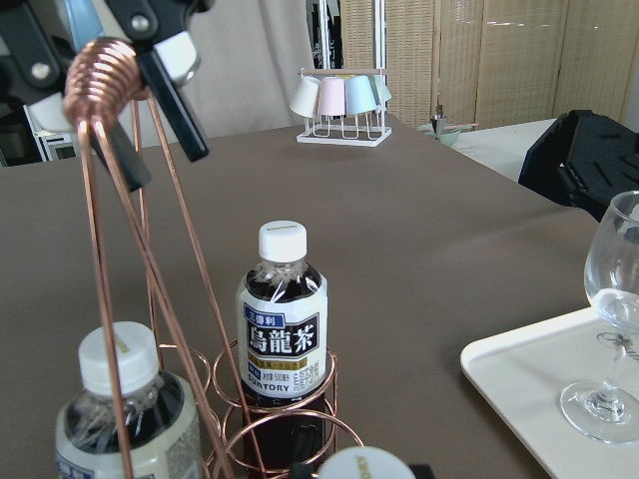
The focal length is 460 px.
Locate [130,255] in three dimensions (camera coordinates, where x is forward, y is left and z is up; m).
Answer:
(0.740, 0.305, -0.029)

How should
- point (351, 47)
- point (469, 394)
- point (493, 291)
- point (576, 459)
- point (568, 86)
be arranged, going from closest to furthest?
point (576, 459) → point (469, 394) → point (493, 291) → point (351, 47) → point (568, 86)

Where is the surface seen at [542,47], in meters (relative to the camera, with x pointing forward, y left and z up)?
(2.112, -1.017, 0.875)

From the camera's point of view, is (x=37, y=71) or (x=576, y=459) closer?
(x=37, y=71)

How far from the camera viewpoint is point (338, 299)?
59.0cm

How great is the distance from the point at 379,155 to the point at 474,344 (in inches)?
27.03

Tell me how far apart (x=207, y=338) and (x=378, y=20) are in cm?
110.2

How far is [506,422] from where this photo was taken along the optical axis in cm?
39.8

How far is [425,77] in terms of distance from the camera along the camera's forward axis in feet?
6.11

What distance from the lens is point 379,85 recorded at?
1.17m

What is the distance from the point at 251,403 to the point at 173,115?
0.757 feet

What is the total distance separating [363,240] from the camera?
2.369ft

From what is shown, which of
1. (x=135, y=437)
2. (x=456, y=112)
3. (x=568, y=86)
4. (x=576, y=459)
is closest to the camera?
(x=135, y=437)

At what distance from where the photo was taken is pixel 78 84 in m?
0.13

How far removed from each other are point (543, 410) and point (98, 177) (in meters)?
1.05

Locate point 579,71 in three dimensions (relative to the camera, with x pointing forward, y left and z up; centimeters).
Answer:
(218.9, -123.1, 79.4)

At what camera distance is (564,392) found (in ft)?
1.40

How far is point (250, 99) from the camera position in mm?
1905

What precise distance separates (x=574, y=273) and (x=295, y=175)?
1.954 ft

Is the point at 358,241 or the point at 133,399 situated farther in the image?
the point at 358,241

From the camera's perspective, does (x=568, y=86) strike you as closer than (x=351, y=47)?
No

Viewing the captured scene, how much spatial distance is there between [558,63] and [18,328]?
93.02 inches

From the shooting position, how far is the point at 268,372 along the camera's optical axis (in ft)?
0.99
